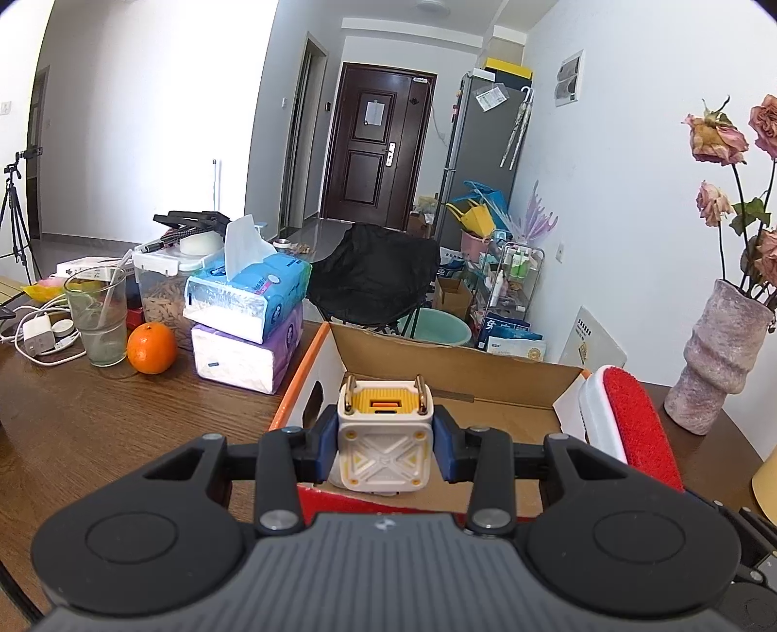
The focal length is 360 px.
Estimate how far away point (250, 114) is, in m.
2.078
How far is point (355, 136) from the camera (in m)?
4.013
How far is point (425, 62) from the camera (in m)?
3.515
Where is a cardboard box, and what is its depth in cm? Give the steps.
Location: (451, 295)
Endpoints: (434, 296), (471, 301)
Span in the image = √((471 - 434)² + (301 - 296)²) = 37 px
Physical span ≈ 22.5 cm
Distance = focal length × physical span / span in the image = 360 × 22.5 / 37 = 218.9 cm
